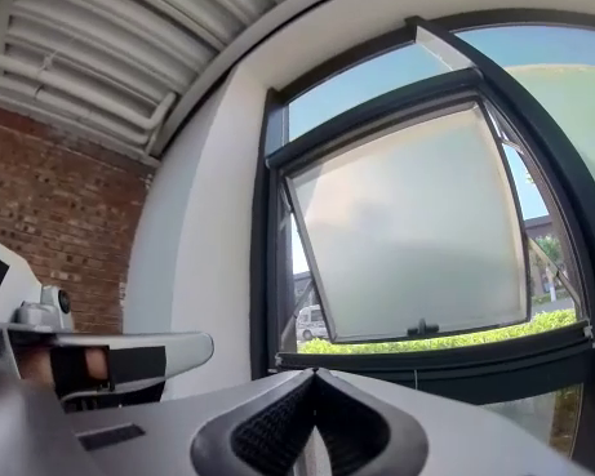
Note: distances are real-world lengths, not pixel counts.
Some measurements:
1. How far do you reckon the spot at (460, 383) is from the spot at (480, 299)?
Approx. 15.8 inches
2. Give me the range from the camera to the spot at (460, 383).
Approx. 9.6 inches
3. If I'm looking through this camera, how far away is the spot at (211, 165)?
Approx. 25.3 inches
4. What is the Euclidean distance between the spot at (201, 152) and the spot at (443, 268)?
Approx. 36.0 inches
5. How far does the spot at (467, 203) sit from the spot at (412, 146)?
Approx. 10.9 inches
